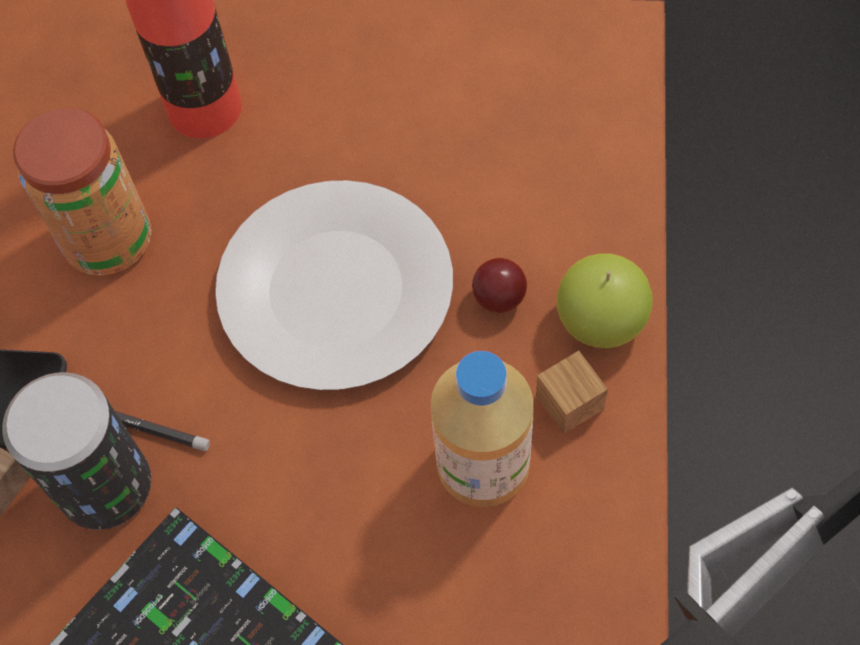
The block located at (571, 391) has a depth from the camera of 90.0 centimeters.
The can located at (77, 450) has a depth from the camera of 80.2 centimeters.
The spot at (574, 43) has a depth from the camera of 107.8 centimeters.
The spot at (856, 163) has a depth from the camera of 194.7 centimeters.
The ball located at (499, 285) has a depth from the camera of 93.7 centimeters.
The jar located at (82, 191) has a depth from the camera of 90.0 centimeters.
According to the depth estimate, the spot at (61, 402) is 81.7 centimeters from the camera.
